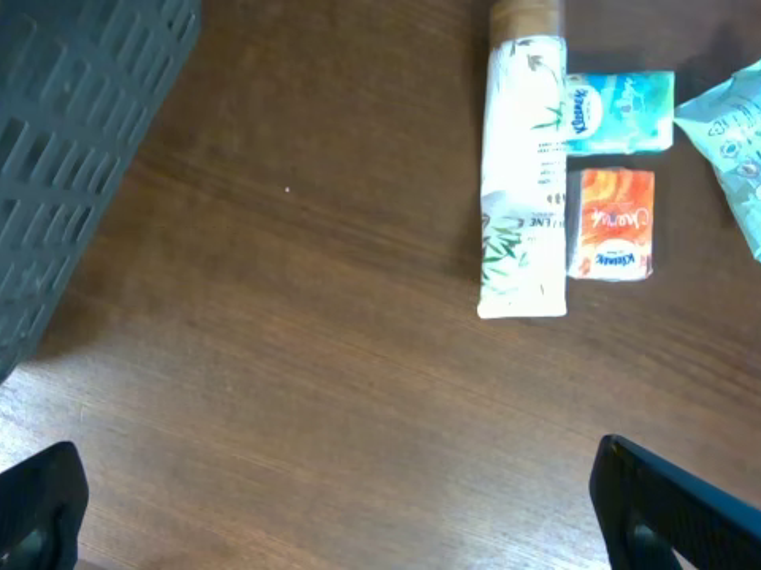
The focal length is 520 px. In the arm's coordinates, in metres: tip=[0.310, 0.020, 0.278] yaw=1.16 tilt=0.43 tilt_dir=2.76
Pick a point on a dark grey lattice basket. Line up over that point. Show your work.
Dark grey lattice basket: at (0, 92)
Going straight down, the gripper lands at: (347, 321)
Error right in the picture ≈ -0.134 m
Error up in the picture ≈ 0.105 m
Picture right, in the arm's axes = (cos(yaw), sin(yaw)) = (cos(1.16), sin(1.16)) = (0.399, 0.917)
Picture up, in the arm's axes = (-sin(yaw), cos(yaw)) = (-0.917, 0.399)
Move = error right × picture right + error up × picture up = -0.134 × (0.399, 0.917) + 0.105 × (-0.917, 0.399) = (-0.150, -0.081) m
New position = tip + move = (0.310, 0.020) + (-0.150, -0.081) = (0.160, -0.061) m
Length of the move = √((-0.150)² + (-0.081)²) = 0.170 m
Lined up before moving (within 0.02 m)? 0.170 ≥ 0.02, so no
